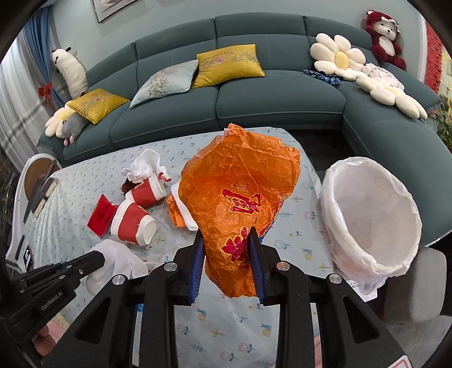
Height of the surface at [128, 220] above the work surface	4.5 centimeters.
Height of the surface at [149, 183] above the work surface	3.8 centimeters.
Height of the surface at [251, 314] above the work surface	0.0 centimeters.
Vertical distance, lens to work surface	27.3 centimeters.
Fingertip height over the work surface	15.0 centimeters.
